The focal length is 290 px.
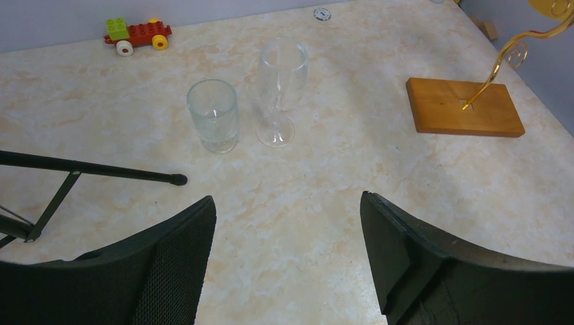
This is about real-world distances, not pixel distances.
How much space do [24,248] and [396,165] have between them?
575 mm

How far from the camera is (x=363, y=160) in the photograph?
513mm

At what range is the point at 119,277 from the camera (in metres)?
0.063

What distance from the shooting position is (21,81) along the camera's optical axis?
509 millimetres

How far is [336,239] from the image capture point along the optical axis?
1.466ft

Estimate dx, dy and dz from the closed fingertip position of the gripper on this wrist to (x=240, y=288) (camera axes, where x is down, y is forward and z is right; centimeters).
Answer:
(15.5, 25.3, -7.1)

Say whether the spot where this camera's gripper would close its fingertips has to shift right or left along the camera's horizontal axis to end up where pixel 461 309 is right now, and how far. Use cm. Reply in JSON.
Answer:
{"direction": "right", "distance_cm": 3.8}

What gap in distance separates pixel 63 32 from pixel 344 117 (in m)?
0.549

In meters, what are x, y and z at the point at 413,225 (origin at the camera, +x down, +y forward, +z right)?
(0.021, 0.098, 0.041)

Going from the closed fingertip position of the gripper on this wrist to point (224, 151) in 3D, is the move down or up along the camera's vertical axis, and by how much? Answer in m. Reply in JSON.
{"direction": "up", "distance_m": 0.038}

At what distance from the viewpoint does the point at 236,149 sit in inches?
19.54

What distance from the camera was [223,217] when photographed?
443 mm

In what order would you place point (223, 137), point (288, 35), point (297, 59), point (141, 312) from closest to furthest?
1. point (141, 312)
2. point (297, 59)
3. point (223, 137)
4. point (288, 35)

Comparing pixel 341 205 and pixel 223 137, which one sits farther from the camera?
pixel 341 205

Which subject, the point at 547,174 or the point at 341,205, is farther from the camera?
the point at 547,174

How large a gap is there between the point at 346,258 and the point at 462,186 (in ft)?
0.829

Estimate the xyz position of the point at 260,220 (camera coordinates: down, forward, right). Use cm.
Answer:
(8.9, 44.8, -4.8)

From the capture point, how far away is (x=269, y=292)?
40.5 cm

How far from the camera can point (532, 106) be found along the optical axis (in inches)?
24.30

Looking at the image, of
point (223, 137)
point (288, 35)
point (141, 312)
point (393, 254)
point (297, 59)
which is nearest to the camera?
point (141, 312)

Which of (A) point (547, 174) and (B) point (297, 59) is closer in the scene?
(B) point (297, 59)

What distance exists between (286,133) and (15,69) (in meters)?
0.500

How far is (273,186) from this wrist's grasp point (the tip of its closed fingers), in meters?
0.327

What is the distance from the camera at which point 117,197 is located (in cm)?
43.9

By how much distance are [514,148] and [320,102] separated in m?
0.389

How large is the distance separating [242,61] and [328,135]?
0.231 m

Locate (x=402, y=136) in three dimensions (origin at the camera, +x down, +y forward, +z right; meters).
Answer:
(-0.049, 0.546, 0.207)
